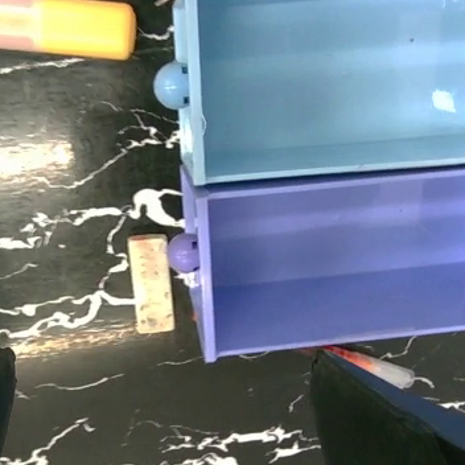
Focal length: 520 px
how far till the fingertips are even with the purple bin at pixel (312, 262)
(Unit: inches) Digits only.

4.6

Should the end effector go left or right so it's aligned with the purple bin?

right

